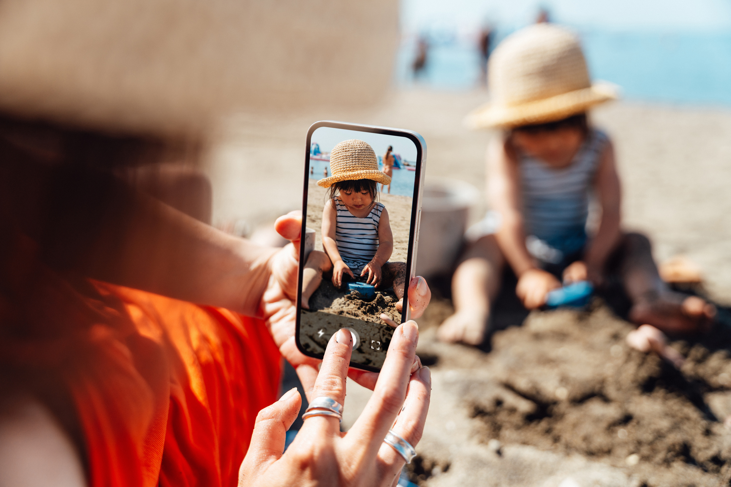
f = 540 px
Operator: how wide the smartphone is? Answer in a sentence.
Robot: A grasp on the smartphone requires a jaw opening of about 7.0cm.
Operator: Quick question, how long is the smartphone? Answer in a sentence.
Robot: Taking its longest dimension, the smartphone measures about 14.3cm.
Operator: How far does the smartphone lie from the point of view of this shot? Answer in a sentence.
Robot: In this image, the depth of the smartphone is roughly 32.2cm.
